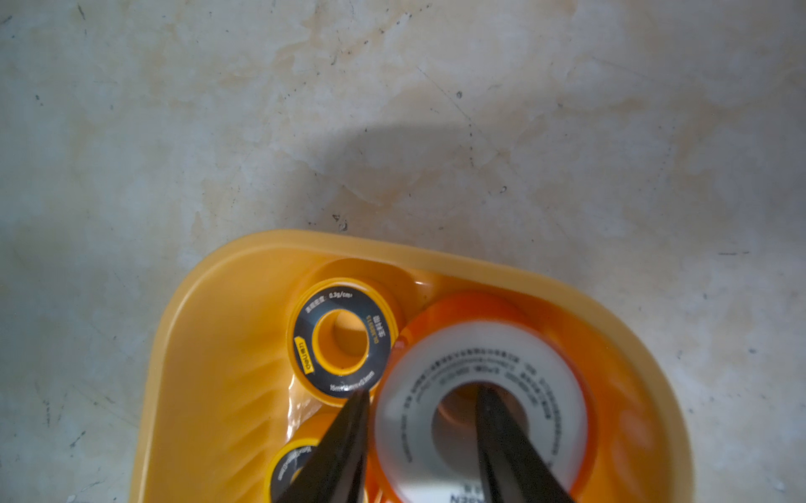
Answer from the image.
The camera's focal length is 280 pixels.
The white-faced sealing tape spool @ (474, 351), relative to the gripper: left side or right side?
Right.
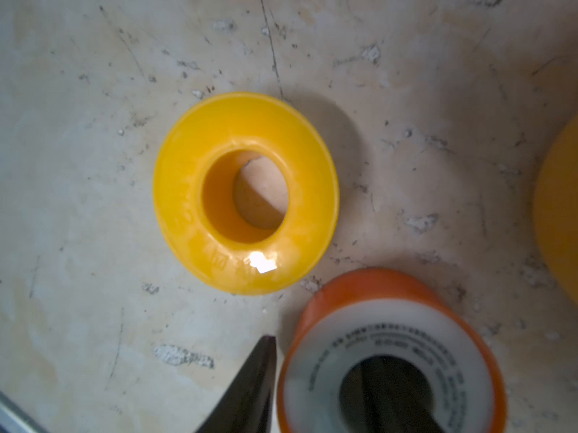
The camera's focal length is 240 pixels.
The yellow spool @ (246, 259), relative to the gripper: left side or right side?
Left.
